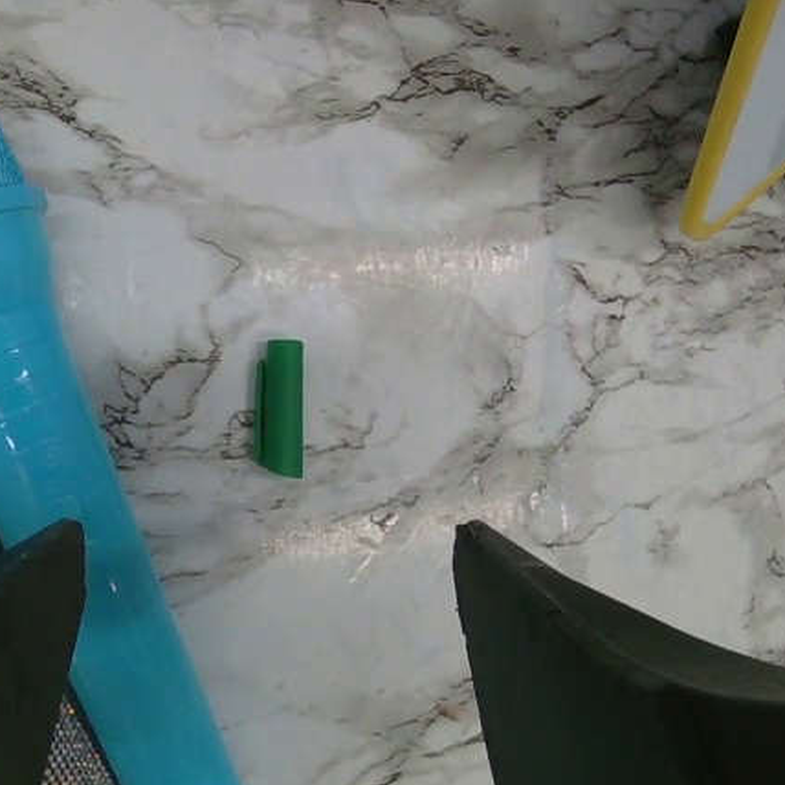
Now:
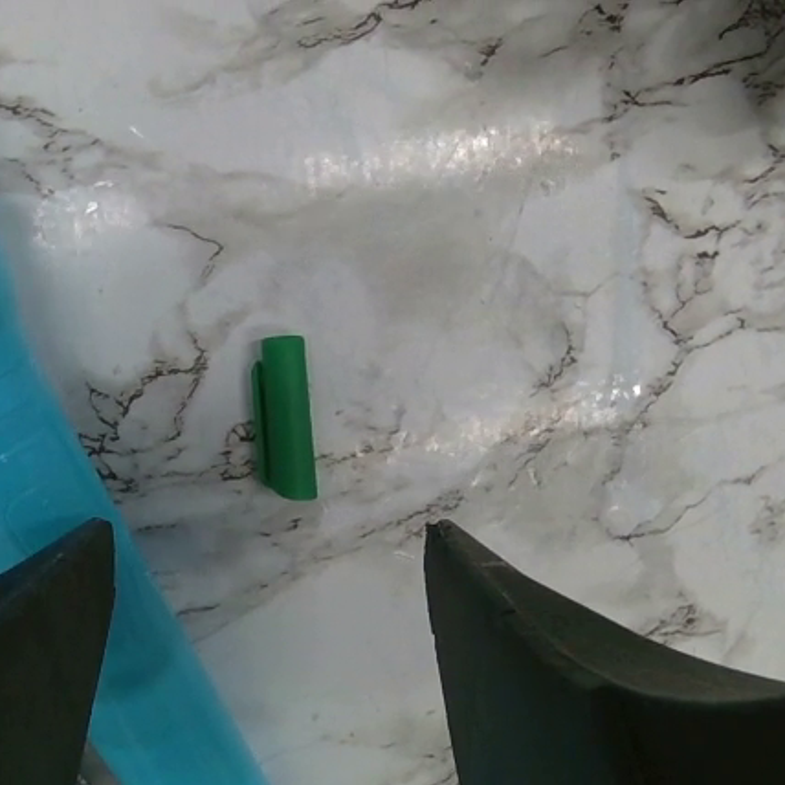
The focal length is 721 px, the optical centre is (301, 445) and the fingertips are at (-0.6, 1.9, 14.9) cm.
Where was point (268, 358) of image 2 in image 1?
[271, 357]
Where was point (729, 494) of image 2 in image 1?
[631, 516]
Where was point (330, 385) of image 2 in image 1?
[318, 386]
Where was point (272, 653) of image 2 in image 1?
[248, 622]
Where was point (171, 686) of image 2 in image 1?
[153, 647]
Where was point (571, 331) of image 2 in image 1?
[511, 365]
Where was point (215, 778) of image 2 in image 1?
[184, 747]
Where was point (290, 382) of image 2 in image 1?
[288, 379]
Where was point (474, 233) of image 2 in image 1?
[440, 278]
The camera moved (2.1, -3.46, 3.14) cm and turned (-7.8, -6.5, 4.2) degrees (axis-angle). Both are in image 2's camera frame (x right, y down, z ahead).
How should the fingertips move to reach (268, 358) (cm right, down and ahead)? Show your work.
Same point in image 1: (271, 357)
Lens distortion: small
With the camera's turn undone = (271, 357) rotated by (7.8, 6.5, -4.2) degrees = (343, 254)
Disparity in y = 254 - 358 = -104 px
Pixels from centre = 254 - 445 = -191 px
Depth = (focal length * move down - pixels from centre * move ahead) / disparity = (721 * (-3.46) - (-191) * 3.14) / (-104) = (-2494.66 - (-599.74)) / (-104) = -1894.92 / (-104) = 18.2 cm
Right of the camera = (x - centre x) * depth / focal length = (268 - 301) * 18.2 / 721 = -0.8 cm
Down from the camera = (y - centre y) * depth / focal length = (358 - 445) * 18.2 / 721 = -2.2 cm
Offset = (right, down, depth) - fingertips = (-0.8, -2.2, 18.2) - (-0.6, 1.9, 14.9) = (-0.2, -4.1, 3.3) cm
Between the fingers? no
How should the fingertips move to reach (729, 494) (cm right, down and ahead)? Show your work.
Same point in image 1: (631, 516)
Lens distortion: small
With the camera's turn undone = (631, 516) rotated by (7.8, 6.5, -4.2) degrees = (736, 390)
Disparity in y = 390 - 494 = -104 px
Pixels from centre = 390 - 445 = -55 px
Depth = (focal length * move down - pixels from centre * move ahead) / disparity = (721 * (-3.46) - (-55) * 3.14) / (-104) = (-2494.66 - (-172.7)) / (-104) = -2321.96 / (-104) = 22.3 cm
Right of the camera ≈ 13.4 cm
Down from the camera ≈ 1.5 cm
Offset = (right, down, depth) - fingertips = (13.4, 1.5, 22.3) - (-0.6, 1.9, 14.9) = (14.0, -0.4, 7.4) cm
Between the fingers? no
